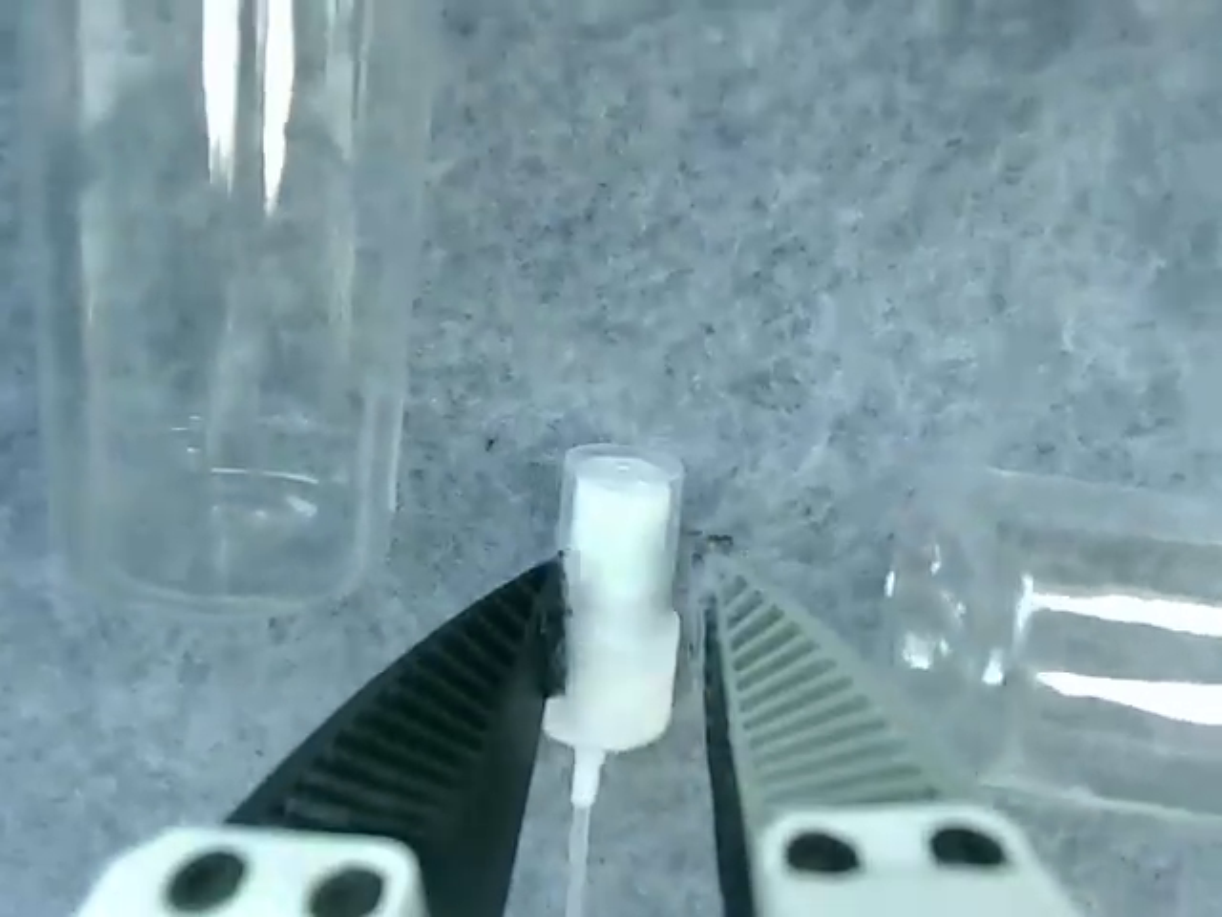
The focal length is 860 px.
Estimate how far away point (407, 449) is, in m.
0.133
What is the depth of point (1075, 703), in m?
0.139
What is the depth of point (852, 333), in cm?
12.1
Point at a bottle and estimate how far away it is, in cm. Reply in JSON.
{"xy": [226, 151], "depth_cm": 11.9}
